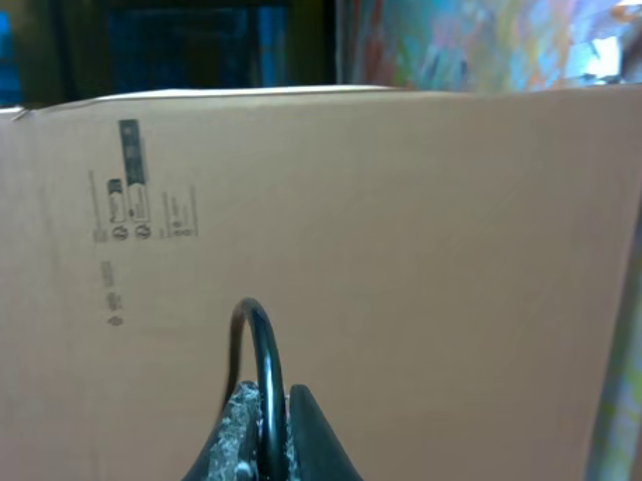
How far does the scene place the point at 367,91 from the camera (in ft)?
1.57

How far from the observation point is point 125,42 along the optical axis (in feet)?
6.59

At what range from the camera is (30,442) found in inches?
19.87

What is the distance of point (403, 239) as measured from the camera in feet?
1.73

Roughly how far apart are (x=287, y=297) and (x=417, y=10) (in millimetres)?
1045

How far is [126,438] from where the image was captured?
0.53m

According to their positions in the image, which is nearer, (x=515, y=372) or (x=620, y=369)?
(x=515, y=372)

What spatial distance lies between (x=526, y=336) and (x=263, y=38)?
1.94 meters

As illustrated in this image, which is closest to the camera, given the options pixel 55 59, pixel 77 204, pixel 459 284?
pixel 77 204

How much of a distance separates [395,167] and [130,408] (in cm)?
41.6

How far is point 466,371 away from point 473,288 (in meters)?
0.12

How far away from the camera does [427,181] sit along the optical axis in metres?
0.52

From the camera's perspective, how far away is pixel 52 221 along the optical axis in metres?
0.45

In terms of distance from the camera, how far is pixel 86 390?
0.50m

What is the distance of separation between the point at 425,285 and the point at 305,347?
161 mm

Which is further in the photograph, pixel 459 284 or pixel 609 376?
pixel 609 376

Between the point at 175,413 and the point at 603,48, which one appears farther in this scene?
the point at 603,48

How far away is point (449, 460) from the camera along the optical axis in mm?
640

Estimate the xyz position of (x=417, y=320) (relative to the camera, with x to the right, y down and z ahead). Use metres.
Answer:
(0.116, 0.098, 0.563)

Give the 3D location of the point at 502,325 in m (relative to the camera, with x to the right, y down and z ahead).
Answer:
(0.227, 0.107, 0.589)

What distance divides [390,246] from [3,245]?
0.42m

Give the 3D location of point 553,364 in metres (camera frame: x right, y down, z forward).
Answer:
(0.306, 0.164, 0.625)

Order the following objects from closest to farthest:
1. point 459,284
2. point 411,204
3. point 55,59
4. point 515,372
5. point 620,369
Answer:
1. point 411,204
2. point 459,284
3. point 515,372
4. point 620,369
5. point 55,59
